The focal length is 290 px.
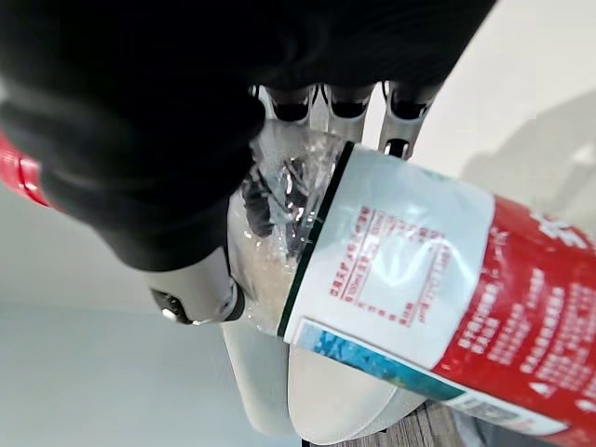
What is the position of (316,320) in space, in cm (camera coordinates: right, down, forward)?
(0.7, 1.9, 6.6)

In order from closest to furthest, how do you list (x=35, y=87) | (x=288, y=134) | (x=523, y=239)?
(x=35, y=87) → (x=523, y=239) → (x=288, y=134)

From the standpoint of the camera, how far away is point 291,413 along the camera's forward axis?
0.851 metres

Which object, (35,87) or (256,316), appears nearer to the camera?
(35,87)

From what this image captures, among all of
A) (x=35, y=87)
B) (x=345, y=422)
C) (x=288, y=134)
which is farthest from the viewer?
(x=345, y=422)

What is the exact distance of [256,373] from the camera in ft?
3.214

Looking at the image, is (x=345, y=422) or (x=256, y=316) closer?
(x=256, y=316)

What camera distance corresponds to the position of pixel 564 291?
5.5cm

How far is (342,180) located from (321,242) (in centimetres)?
1.8

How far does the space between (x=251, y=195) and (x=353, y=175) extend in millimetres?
27

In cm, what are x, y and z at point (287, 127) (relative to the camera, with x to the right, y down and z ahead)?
(0.0, -3.1, 8.2)

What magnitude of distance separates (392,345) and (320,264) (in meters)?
0.022

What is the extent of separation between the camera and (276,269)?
79mm

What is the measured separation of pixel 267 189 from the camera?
0.251ft

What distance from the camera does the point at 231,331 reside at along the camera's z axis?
40.74 inches

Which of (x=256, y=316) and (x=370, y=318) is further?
(x=256, y=316)

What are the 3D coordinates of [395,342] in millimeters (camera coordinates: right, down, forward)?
(23, 22, 60)

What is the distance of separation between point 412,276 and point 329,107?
0.090m

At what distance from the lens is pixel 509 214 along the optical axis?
0.063 m

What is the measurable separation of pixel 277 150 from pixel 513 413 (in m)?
0.081

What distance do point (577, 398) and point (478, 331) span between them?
2.5cm

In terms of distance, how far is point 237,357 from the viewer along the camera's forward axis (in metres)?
0.995

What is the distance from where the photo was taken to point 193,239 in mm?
56
